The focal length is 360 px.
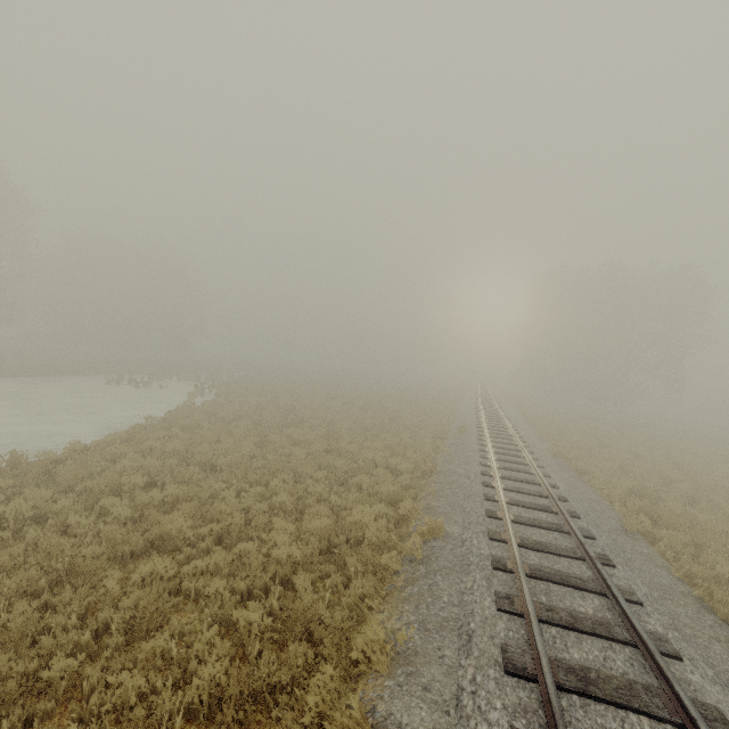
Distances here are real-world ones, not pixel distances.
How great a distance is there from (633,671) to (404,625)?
309cm

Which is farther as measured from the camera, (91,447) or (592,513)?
(91,447)

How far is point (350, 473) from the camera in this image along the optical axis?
40.7ft

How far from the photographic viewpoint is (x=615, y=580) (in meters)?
7.08

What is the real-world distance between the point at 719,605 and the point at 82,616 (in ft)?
35.9

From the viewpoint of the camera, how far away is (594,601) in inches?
249

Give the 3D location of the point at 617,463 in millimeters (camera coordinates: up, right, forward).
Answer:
(-4845, 12461, 17922)

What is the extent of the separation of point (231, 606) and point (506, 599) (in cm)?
449

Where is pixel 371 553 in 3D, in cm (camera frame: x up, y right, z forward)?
(-402, 16, 777)

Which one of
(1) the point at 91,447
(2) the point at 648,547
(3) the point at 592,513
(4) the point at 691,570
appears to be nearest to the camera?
(4) the point at 691,570

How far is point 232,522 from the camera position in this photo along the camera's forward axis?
820 cm

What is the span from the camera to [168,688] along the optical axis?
4469 millimetres

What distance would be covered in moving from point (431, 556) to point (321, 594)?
8.35 feet

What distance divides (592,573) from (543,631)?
254 centimetres

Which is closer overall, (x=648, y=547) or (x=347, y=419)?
(x=648, y=547)

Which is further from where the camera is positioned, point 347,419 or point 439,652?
point 347,419

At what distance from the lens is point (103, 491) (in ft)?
30.0

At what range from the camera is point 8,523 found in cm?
776

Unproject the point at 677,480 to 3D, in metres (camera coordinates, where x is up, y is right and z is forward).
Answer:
(-4.94, 13.36, 15.58)

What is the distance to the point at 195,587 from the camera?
6.41 metres

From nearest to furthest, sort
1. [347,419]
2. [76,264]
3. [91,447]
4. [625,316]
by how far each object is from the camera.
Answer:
[91,447] < [347,419] < [625,316] < [76,264]

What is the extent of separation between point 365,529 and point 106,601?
5072 mm
